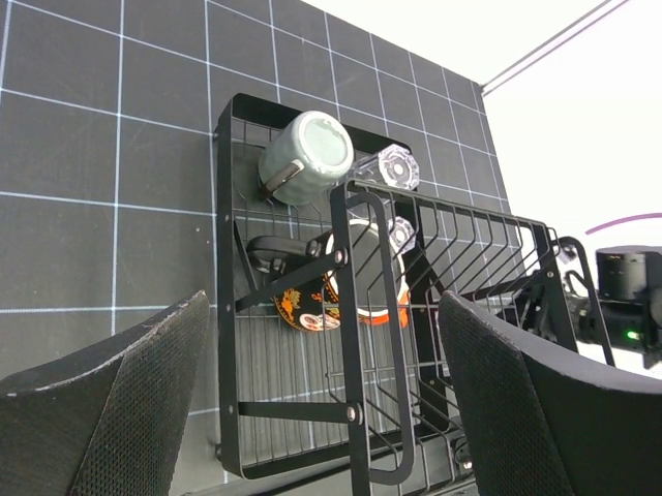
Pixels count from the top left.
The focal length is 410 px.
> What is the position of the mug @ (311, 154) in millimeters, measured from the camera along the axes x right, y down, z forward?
(-22, -104, 441)
